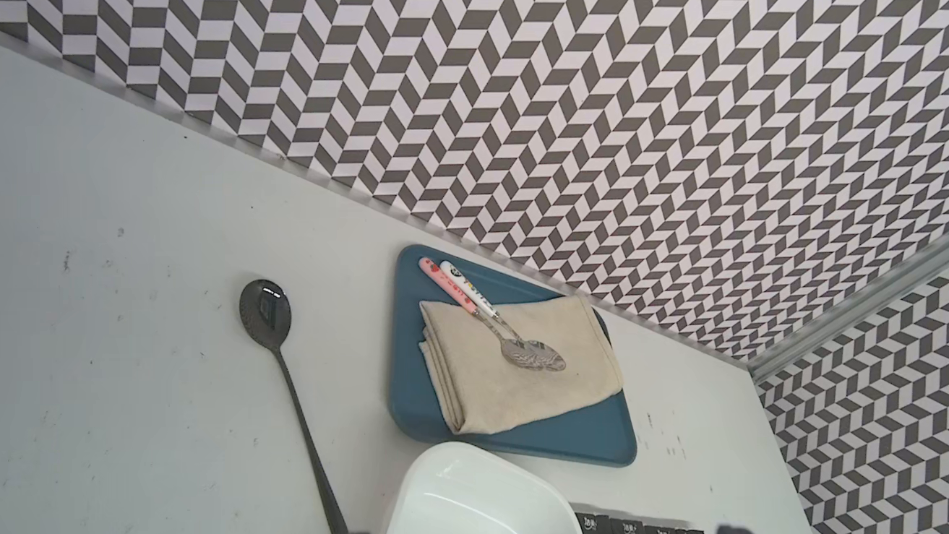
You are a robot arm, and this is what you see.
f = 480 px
The tan cloth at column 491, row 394 right of the gripper?
=> No
Estimate how far the black spoon sits to the left or right of the gripper tips. Answer in millimetres.
=> Left: 212 millimetres
Still short of the black spoon after the jaws advance 100 millimetres straight ahead?
=> Yes
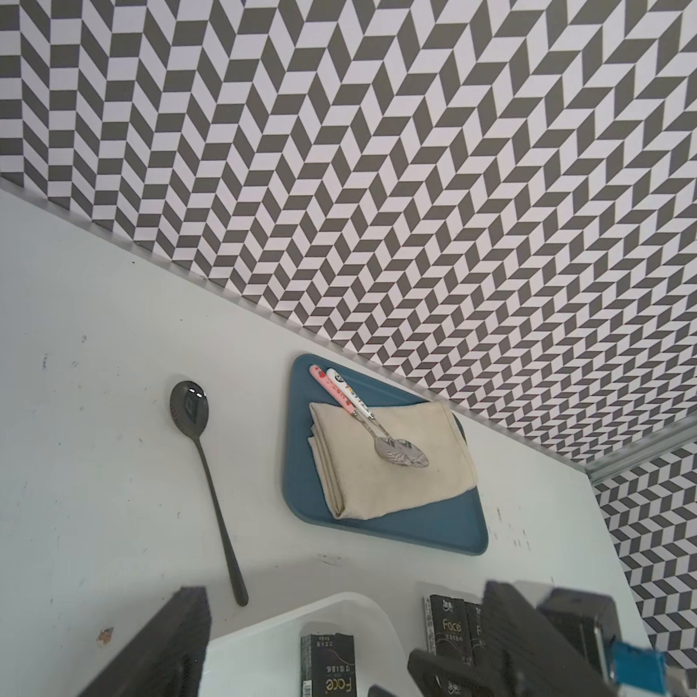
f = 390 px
The tan cloth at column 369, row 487 right of the gripper?
=> Yes
Estimate how far the black spoon sits to the left or right of the gripper tips. Answer in millimetres.
=> Left: 140 millimetres
Still short of the small black tissue packet at column 326, row 649 after the jaws advance 210 millimetres straight ahead?
=> No
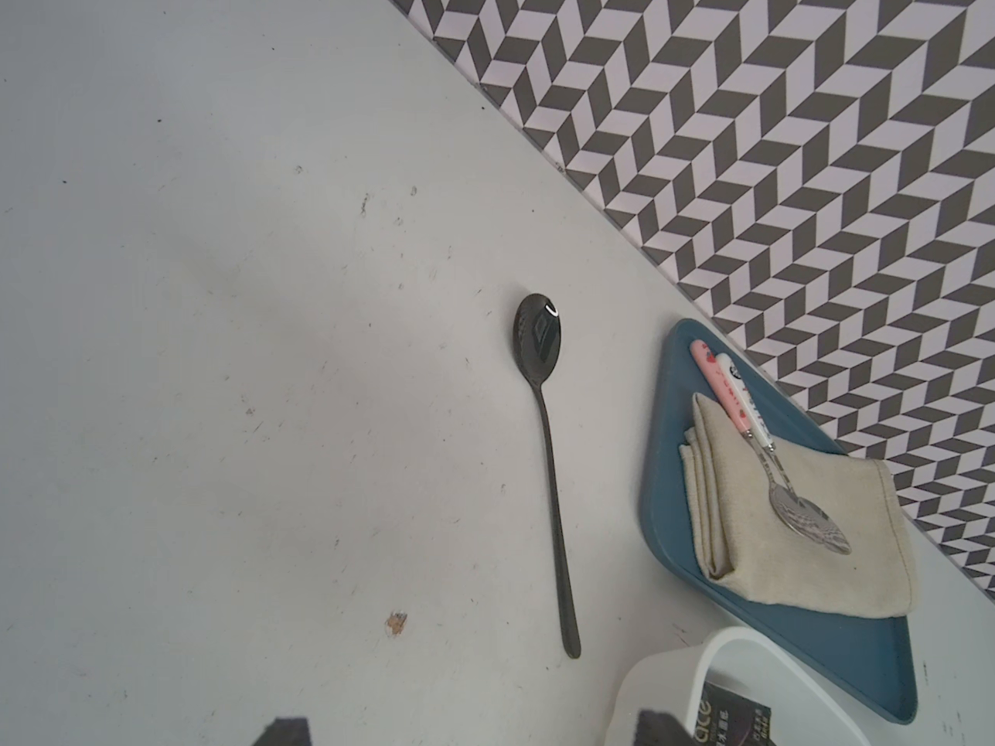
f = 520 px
The black spoon right of the gripper?
=> Yes
Estimate how far the beige cloth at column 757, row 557 sits to the left or right of the gripper tips. Answer in millimetres.
=> Right: 221 millimetres
Still short of the black spoon after the jaws advance 100 millimetres straight ahead?
=> Yes
